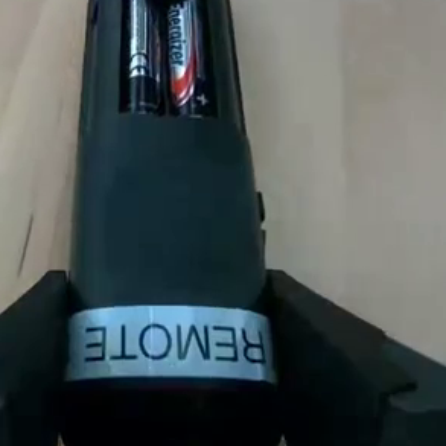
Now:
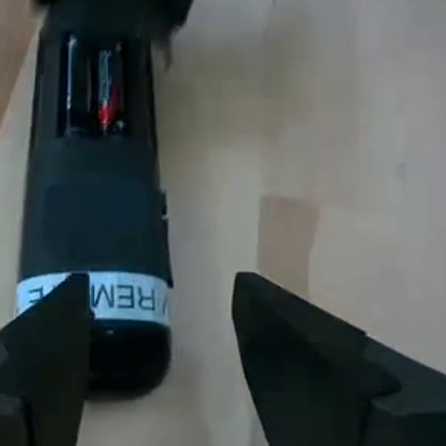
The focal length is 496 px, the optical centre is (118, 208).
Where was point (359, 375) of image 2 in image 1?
on the gripper
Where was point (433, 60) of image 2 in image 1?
out of view
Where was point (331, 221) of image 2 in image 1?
out of view
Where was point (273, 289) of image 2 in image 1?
on the gripper
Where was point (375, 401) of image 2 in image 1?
on the gripper
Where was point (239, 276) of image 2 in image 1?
on the gripper
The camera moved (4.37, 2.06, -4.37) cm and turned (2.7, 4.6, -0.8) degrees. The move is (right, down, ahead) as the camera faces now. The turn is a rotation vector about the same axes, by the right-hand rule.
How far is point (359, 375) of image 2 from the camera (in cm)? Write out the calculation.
In image 1: it moves with the camera, so can't triangulate
Depth ≈ 6.3 cm
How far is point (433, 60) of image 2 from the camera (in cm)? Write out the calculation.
In image 1: out of view, so can't triangulate
Depth ≈ 19.8 cm
